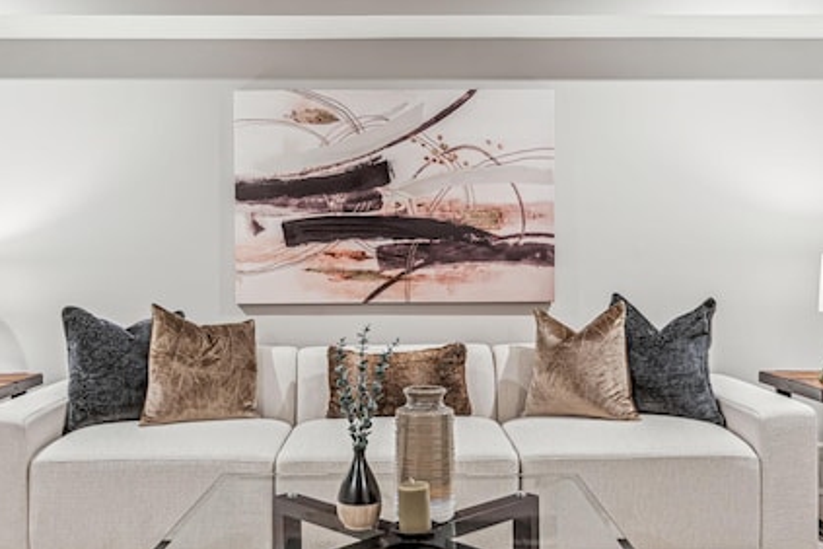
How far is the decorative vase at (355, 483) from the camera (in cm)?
236.9
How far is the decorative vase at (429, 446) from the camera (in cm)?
241.4
